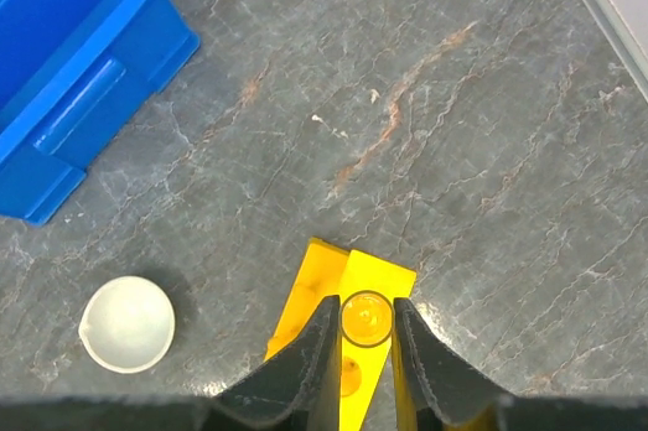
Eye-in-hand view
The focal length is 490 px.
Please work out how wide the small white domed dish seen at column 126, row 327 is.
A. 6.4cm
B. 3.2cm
A
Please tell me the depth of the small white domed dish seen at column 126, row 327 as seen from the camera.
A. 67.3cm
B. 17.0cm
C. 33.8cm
C
